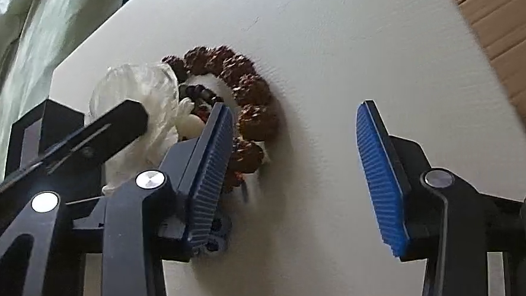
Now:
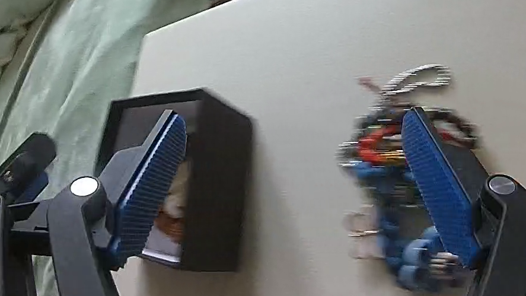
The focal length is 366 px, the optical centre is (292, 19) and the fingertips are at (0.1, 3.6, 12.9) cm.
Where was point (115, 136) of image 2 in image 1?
[19, 154]
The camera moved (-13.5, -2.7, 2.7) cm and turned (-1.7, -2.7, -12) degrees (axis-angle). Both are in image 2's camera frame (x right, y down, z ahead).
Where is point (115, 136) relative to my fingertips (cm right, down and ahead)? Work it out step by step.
Match in image 1: (19, 154)
Lens distortion: too large to triangulate
Estimated depth ≈ 25.3 cm
Right of the camera ≈ -13.9 cm
Down from the camera ≈ 9.2 cm
From the fingertips = (right, down, depth) - fingertips = (-13.9, 9.2, 25.3) - (0.1, 3.6, 12.9) = (-14.0, 5.6, 12.4) cm
Between the fingers? no
